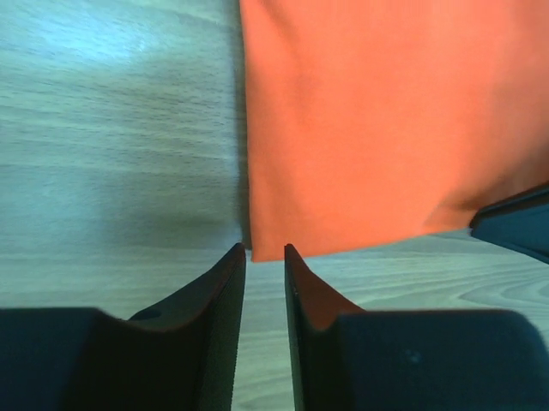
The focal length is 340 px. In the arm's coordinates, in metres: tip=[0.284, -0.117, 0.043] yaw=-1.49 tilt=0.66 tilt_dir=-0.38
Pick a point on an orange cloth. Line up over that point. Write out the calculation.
Orange cloth: pixel (399, 113)
Going straight down, the gripper lands at: (248, 227)
Offset right in the picture ≈ 0.085 m
Offset up in the picture ≈ 0.055 m
Picture right, in the arm's axes = (cos(yaw), sin(yaw)) = (cos(-1.49), sin(-1.49)) = (0.081, -0.997)
Picture up, in the arm's axes = (-sin(yaw), cos(yaw)) = (0.997, 0.081)
Move = offset right × picture right + offset up × picture up = 0.085 × (0.081, -0.997) + 0.055 × (0.997, 0.081) = (0.062, -0.080) m
Goal = tip + move = (0.284, -0.117) + (0.062, -0.080) = (0.346, -0.197) m
Distance to move = √(0.062² + (-0.080)²) = 0.101 m
Lined up already (within 0.02 m)? 0.101 ≥ 0.02, so no
